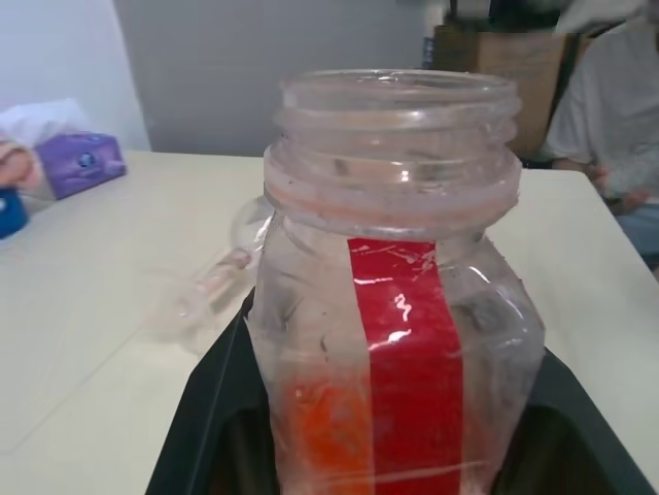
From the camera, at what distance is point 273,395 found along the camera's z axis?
0.062m

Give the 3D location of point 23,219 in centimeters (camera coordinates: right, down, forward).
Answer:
(-36.9, -3.9, 48.7)

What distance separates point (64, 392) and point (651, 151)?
113.9cm

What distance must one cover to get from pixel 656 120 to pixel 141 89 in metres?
1.098

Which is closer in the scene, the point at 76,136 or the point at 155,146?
the point at 76,136

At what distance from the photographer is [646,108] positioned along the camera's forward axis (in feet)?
2.922

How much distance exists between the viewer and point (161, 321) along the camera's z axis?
321mm

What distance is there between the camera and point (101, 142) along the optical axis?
0.600 metres

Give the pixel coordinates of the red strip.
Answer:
(407, 352)

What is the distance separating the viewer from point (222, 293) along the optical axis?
1.116ft

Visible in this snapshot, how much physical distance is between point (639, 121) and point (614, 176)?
13.0cm

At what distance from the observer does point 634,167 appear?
2.971ft

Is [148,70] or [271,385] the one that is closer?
[271,385]

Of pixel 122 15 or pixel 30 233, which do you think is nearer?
pixel 30 233

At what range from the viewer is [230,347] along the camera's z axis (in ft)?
0.224

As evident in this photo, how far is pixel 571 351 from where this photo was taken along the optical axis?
276 mm

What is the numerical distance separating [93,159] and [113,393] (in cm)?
44.5

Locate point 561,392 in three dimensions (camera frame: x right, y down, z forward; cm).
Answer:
(3.7, 2.2, 6.4)
